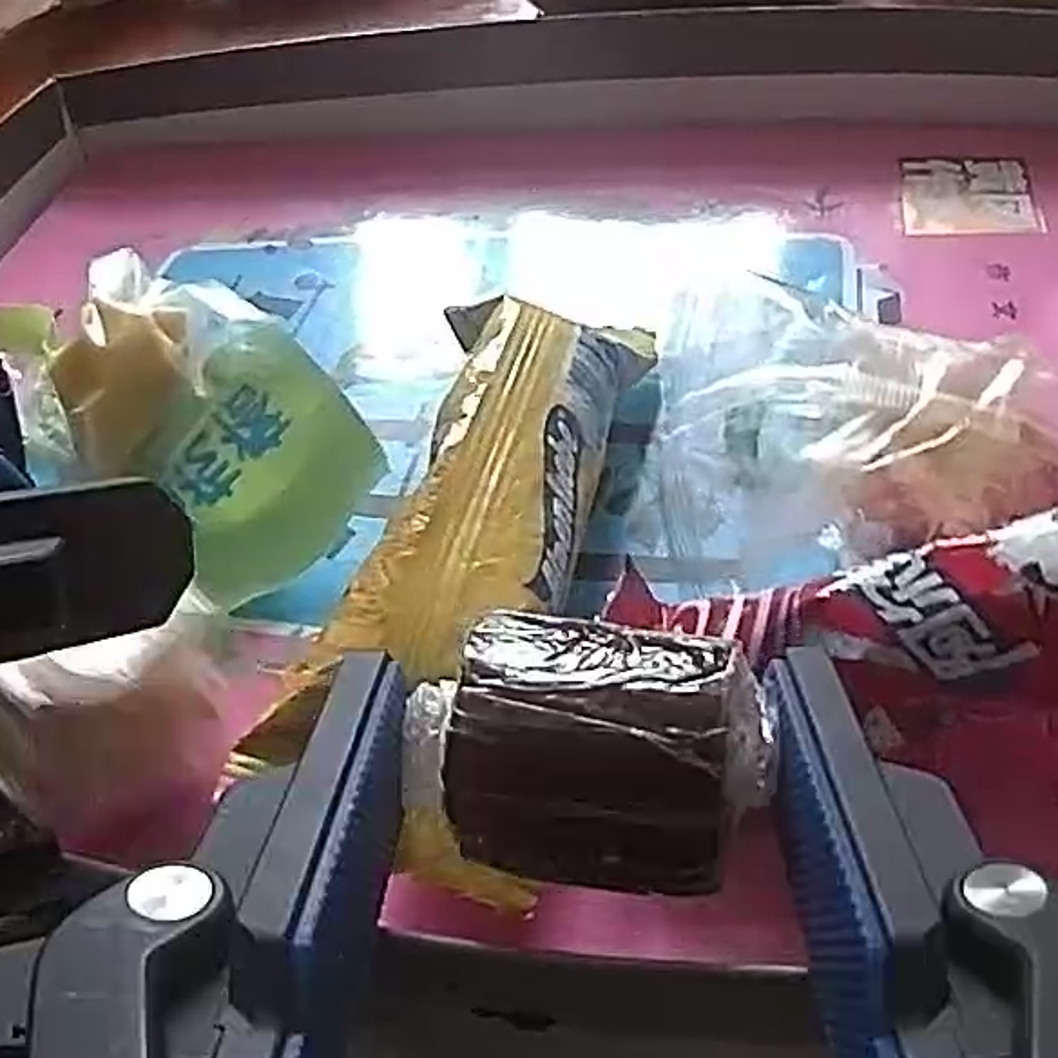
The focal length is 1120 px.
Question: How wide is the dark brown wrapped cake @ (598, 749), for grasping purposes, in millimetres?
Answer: 32 mm

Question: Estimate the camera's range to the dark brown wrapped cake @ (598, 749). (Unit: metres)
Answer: 0.105 m

